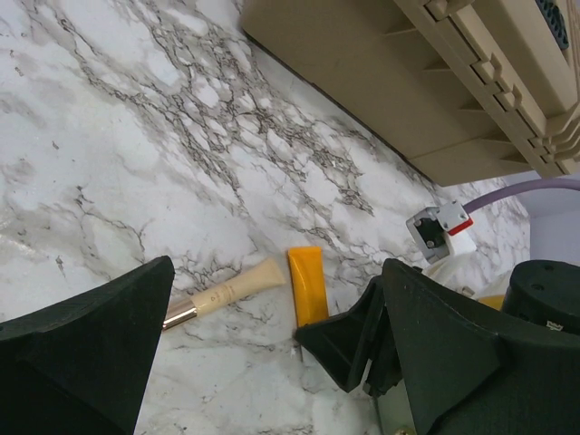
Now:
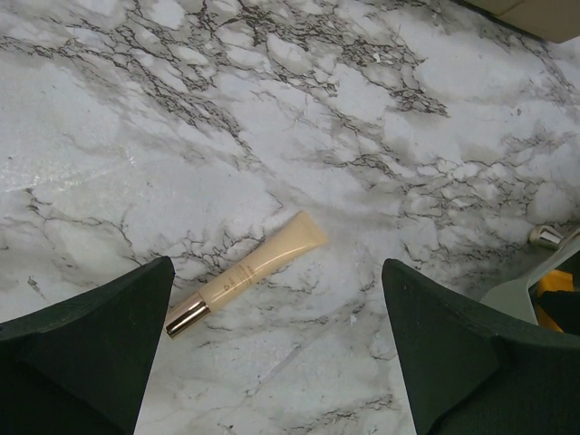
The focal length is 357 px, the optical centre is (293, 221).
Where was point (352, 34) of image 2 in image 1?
[321, 144]
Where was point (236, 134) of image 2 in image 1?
[236, 189]
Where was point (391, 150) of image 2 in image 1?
[334, 229]
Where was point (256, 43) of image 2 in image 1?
[260, 132]
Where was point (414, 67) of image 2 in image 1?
[356, 177]
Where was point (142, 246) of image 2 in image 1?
[151, 253]
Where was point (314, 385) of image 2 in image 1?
[256, 403]
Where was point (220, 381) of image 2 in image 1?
[185, 384]
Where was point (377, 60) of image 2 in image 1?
[333, 165]
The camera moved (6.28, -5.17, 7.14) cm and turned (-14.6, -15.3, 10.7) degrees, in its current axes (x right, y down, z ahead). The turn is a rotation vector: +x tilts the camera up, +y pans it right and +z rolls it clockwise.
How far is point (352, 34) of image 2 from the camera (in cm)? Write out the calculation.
Match in image 1: (321, 144)
Lens distortion: small
Without the rotation = (321, 144) rotated by (14.6, 15.3, -10.7) degrees = (402, 19)
Shift in x = 402 - 352 = 50 px
Pixels from centre = 402 - 293 = 109 px
Depth = (focal length × move right - pixels from centre × move ahead) / shift = (357 × 6.28 - 109 × 7.14) / 50 = (2241.96 - 778.26) / 50 = 1463.7 / 50 = 29.3 cm
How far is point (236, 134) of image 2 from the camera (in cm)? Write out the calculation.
Match in image 1: (236, 189)
Lens distortion: small
Without the rotation = (236, 189) rotated by (14.6, 15.3, -10.7) degrees = (317, 97)
Shift in x = 317 - 236 = 81 px
Pixels from centre = 317 - 293 = 24 px
Depth = (focal length × move right - pixels from centre × move ahead) / shift = (357 × 6.28 - 24 × 7.14) / 81 = (2241.96 - 171.36) / 81 = 2070.6 / 81 = 25.6 cm
